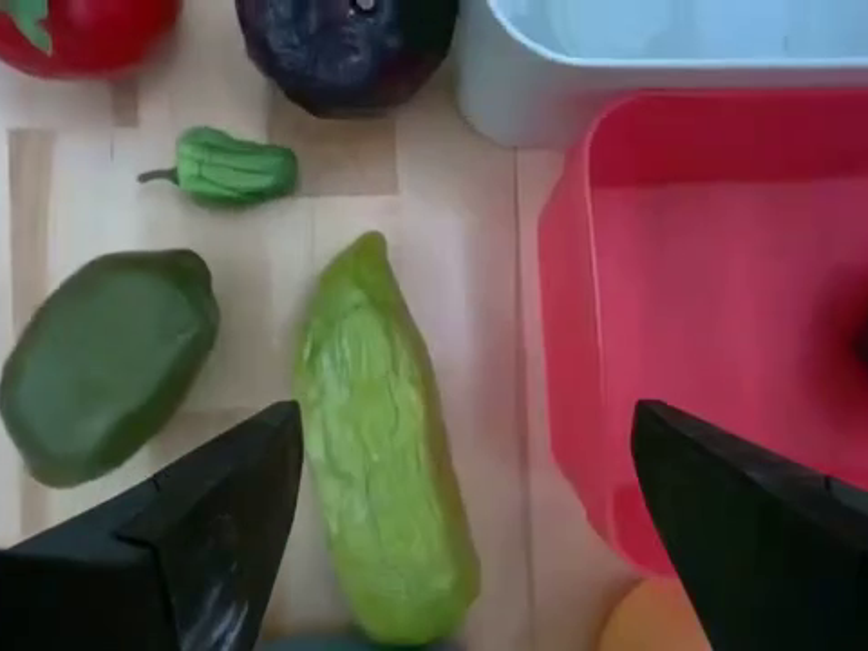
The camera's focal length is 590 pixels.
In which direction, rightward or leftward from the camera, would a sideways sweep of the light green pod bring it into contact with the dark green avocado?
leftward
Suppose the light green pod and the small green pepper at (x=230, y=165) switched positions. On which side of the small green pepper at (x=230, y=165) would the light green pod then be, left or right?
left
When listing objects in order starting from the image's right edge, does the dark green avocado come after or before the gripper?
after
